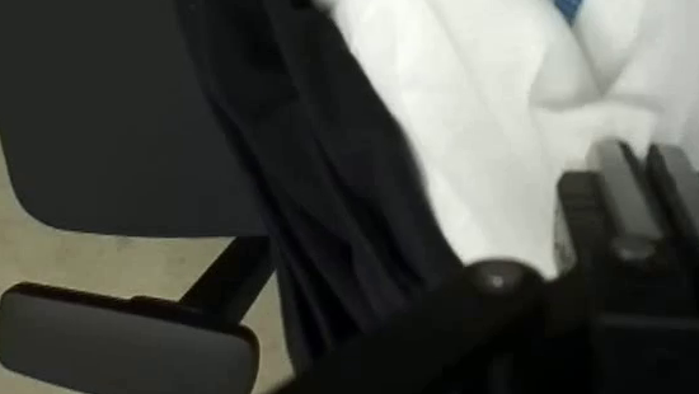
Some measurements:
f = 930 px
What depth would a depth sensor at the camera report for point column 564, row 66? Answer: About 179 millimeters
Depth check: which is nearer the camera, point column 636, row 338 or point column 215, row 359? Answer: Point column 636, row 338
For this image, determine the depth of point column 613, row 374. Answer: About 97 millimeters
